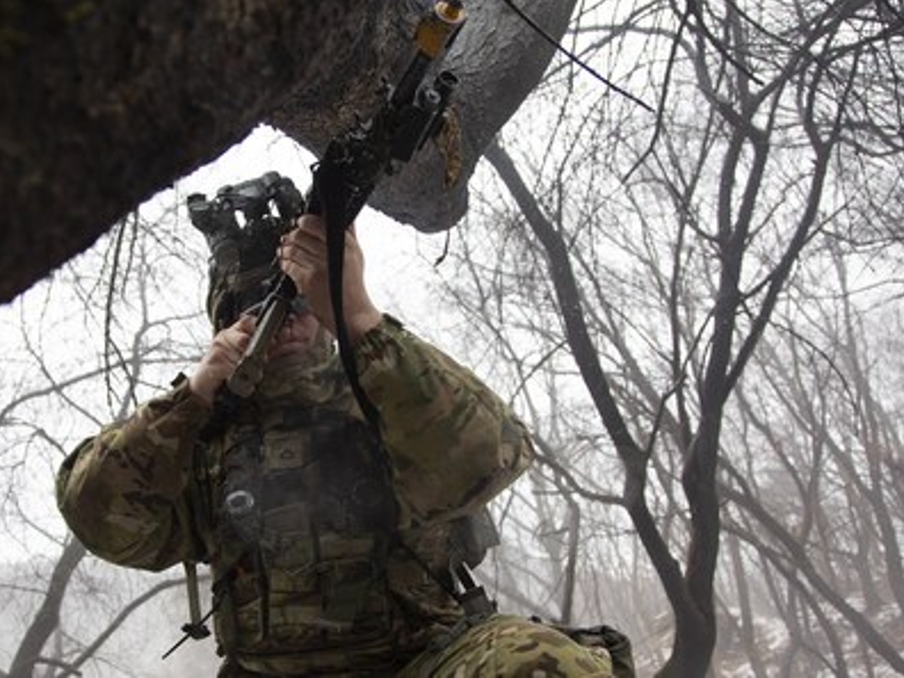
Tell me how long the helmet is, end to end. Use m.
It comes to about 0.26 m.

